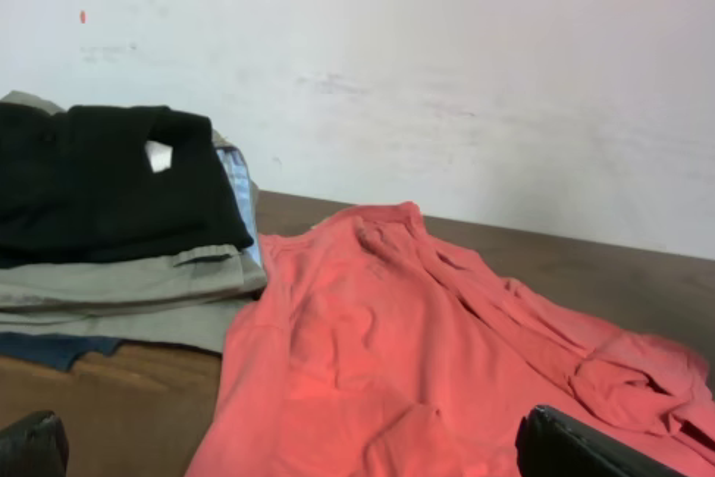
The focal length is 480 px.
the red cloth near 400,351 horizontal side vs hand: Right
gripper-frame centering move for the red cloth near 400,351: 0.085 m right; 0.158 m down
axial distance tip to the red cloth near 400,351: 0.243 m
